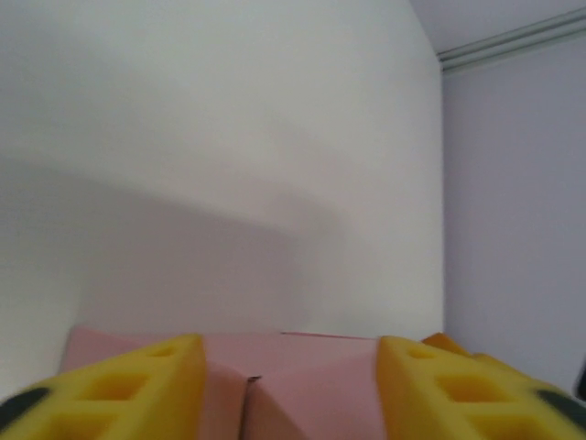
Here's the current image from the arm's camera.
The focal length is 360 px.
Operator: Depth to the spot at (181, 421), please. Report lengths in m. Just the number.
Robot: 0.076
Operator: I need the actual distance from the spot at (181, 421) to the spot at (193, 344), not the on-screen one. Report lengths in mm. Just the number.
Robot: 16
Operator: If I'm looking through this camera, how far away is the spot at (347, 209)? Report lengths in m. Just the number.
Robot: 0.356
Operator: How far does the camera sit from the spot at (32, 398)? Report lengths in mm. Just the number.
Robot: 61
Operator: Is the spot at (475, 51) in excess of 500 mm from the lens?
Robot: yes
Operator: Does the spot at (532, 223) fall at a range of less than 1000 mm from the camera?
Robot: yes
